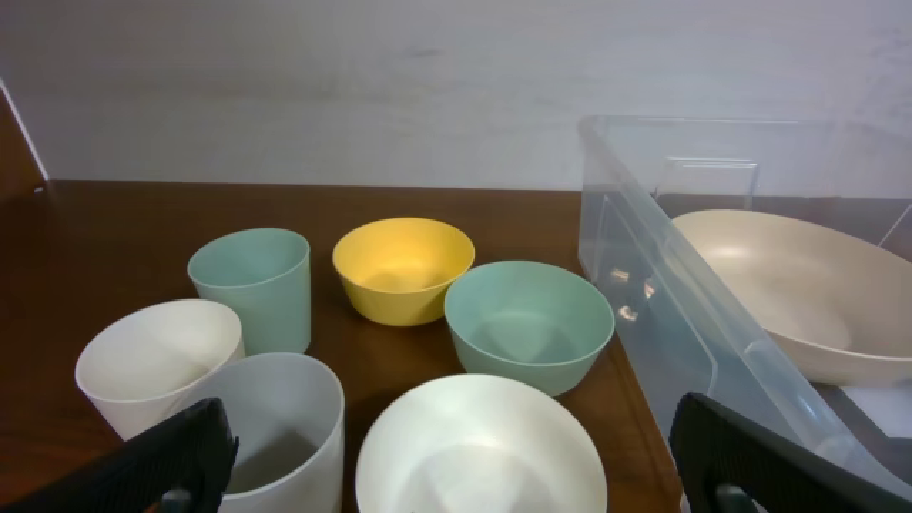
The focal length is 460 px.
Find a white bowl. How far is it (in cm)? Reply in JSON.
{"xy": [476, 448], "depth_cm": 27.5}
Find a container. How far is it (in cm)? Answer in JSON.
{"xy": [815, 171], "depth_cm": 45.1}
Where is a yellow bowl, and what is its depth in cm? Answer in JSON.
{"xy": [403, 255], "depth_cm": 44.7}
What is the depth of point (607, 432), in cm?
29.9
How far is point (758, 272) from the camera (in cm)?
43.3
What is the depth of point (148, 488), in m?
0.070
